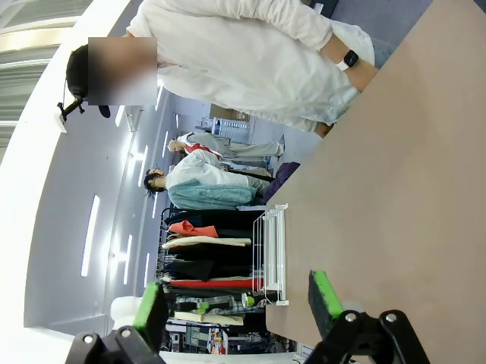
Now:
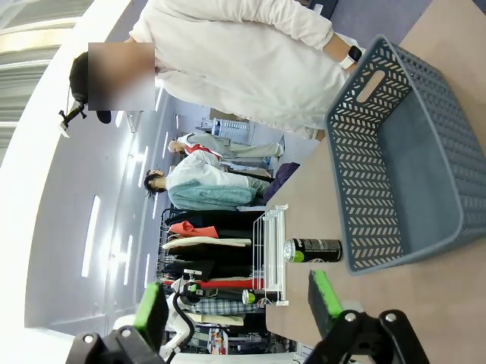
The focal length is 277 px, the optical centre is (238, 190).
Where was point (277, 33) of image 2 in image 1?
[277, 31]
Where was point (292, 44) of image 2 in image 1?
[292, 42]
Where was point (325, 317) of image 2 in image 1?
on the gripper
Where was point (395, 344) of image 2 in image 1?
on the gripper
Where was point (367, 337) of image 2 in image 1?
on the gripper
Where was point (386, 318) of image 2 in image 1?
on the gripper
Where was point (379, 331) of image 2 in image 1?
on the gripper
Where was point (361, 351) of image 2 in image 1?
on the gripper
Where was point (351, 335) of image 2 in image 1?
on the gripper
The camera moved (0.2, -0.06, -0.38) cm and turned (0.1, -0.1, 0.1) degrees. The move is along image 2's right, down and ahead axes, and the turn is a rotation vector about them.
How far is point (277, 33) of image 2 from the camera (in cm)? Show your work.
Match in image 1: (277, 31)
Lens distortion: too large to triangulate
Estimated depth ≈ 68.6 cm
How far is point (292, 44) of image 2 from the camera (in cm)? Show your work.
Match in image 1: (292, 42)
Lens distortion: too large to triangulate
Estimated depth ≈ 69.5 cm
